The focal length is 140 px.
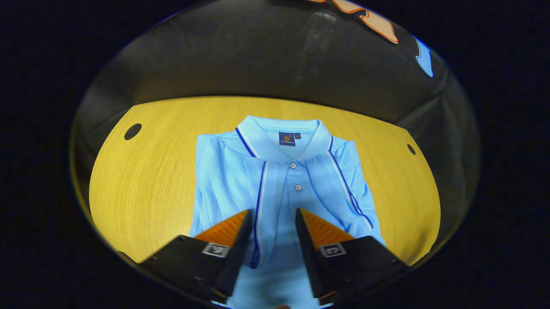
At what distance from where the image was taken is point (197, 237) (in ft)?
0.246

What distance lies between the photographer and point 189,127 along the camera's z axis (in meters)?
0.201

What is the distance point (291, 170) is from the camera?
0.173 metres

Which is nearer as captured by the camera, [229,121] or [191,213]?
[191,213]

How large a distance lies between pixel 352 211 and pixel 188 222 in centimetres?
18.9

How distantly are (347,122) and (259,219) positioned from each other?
0.294m

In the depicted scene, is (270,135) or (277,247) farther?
(270,135)

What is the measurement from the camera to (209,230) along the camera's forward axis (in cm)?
8.9

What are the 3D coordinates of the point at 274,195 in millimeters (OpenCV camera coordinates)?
(0, 48, 146)

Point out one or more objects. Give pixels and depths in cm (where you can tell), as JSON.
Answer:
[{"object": "shirt", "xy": [283, 189], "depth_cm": 15.6}, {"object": "table", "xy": [142, 180]}]

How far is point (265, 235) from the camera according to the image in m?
0.119

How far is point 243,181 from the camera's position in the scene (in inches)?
6.05

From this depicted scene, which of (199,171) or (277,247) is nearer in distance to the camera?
(277,247)

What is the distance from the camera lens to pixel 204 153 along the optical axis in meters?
0.162

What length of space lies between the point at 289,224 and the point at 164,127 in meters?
0.275

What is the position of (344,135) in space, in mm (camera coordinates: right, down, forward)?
(141, -49, 249)

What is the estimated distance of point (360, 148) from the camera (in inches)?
9.25

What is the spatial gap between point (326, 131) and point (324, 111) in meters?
0.109
